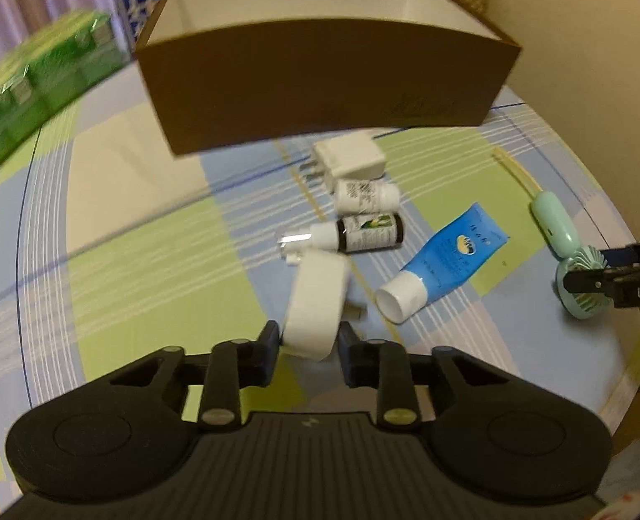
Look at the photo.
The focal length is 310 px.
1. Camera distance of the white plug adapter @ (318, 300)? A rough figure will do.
15 centimetres.
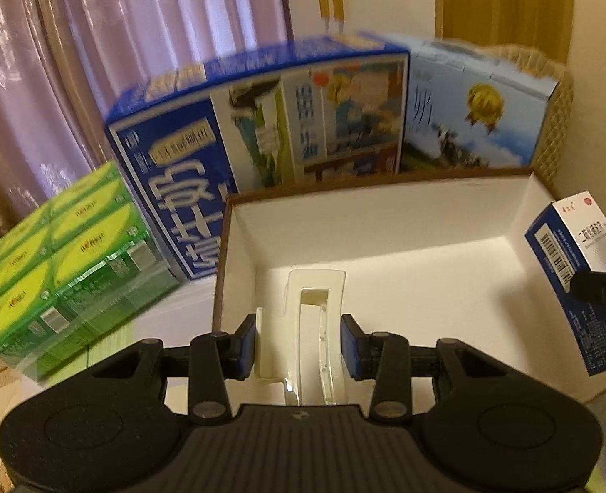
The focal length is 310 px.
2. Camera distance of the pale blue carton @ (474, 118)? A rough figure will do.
30 centimetres.
